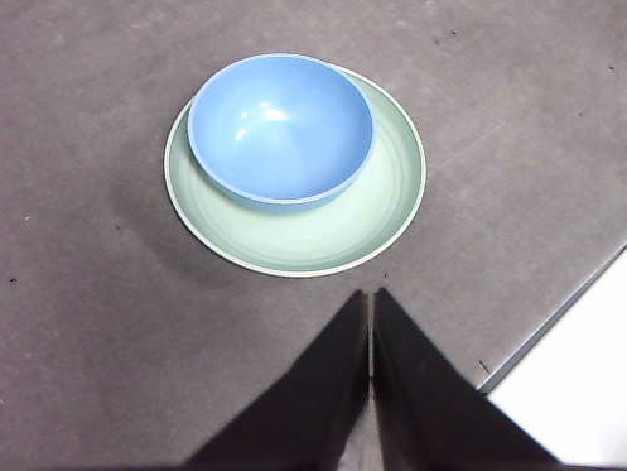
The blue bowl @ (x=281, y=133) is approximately 14.0 cm in width.
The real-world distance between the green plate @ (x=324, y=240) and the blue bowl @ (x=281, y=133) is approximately 10.5 cm.
